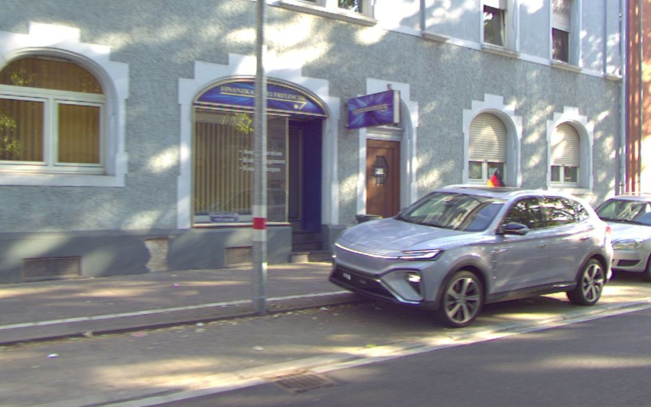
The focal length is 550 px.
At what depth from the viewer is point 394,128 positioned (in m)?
12.8

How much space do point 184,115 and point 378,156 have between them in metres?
4.96

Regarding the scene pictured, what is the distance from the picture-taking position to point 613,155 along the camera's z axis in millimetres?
18462

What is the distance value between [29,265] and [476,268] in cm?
642

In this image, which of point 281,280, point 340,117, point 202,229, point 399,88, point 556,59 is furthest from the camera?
point 556,59

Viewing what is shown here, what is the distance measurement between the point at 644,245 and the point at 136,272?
9103mm

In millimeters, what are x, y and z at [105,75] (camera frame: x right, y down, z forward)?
(-3577, -2011, 8524)

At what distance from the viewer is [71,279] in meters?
7.89

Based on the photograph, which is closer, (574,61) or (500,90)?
(500,90)

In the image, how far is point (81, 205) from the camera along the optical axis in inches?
328

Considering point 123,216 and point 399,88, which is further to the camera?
point 399,88

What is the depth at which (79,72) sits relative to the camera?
29.5 feet

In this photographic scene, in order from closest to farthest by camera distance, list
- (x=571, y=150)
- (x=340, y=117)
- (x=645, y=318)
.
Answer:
(x=645, y=318)
(x=340, y=117)
(x=571, y=150)

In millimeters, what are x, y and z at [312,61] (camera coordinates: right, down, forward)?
(-277, -2759, 11105)

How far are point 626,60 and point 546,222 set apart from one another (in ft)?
43.9

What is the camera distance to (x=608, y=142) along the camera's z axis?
18340 millimetres

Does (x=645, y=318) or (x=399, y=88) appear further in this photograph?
(x=399, y=88)

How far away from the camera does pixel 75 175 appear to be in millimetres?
8244

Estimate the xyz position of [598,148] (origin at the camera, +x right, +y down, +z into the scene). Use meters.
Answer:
(8.19, -1.61, 18.00)

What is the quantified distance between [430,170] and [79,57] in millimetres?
8233

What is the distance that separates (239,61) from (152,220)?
3.26 meters

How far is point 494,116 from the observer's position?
597 inches

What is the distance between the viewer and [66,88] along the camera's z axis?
27.4 ft
